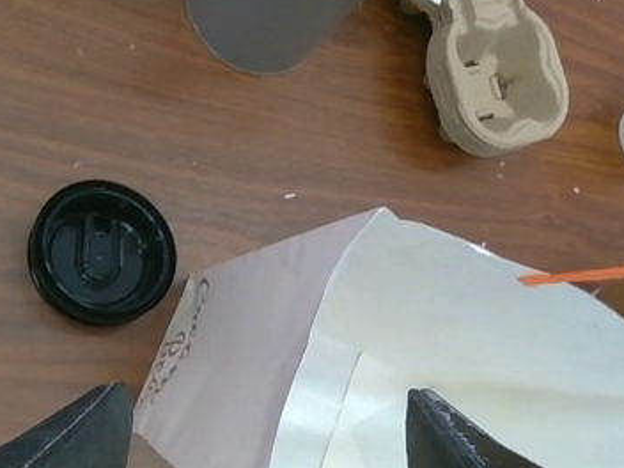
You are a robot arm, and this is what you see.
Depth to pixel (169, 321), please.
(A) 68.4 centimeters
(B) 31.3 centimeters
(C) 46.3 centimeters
(C)
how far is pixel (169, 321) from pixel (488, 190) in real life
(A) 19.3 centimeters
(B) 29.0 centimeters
(B)
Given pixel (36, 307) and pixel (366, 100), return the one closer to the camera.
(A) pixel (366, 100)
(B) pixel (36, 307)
(B)
